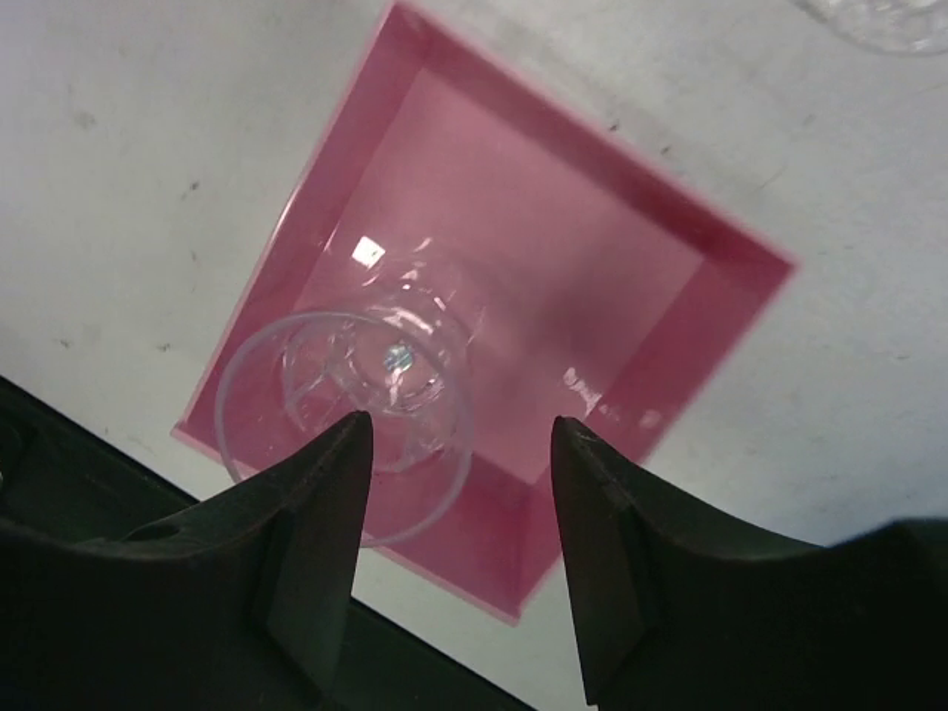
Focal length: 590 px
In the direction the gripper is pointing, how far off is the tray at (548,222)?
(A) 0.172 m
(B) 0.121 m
B

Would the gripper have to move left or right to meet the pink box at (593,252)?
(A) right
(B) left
A

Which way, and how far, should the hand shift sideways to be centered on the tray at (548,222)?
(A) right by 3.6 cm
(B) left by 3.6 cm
A

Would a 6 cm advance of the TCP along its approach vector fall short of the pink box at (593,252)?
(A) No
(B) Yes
B

